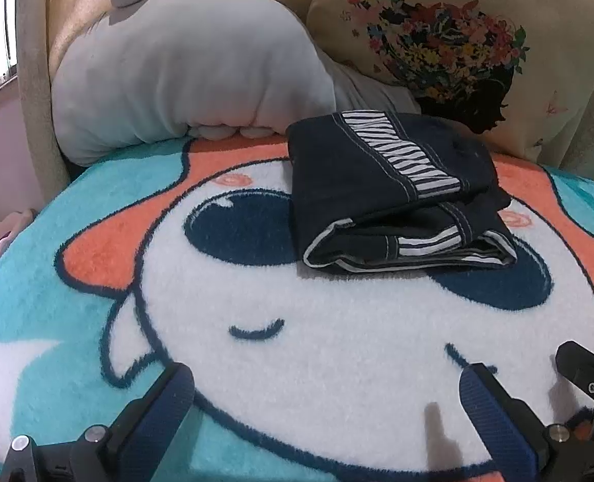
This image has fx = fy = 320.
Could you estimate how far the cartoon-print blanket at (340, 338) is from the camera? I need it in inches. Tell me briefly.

5.8 in.

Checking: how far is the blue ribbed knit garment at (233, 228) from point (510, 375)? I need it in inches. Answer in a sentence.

I can't find the blue ribbed knit garment in this picture.

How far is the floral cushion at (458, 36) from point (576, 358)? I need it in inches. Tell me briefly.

approx 10.8 in

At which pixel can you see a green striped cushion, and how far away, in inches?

This image doesn't seem to have a green striped cushion in it.

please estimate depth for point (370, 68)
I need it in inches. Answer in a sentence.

It's about 11.5 in away.

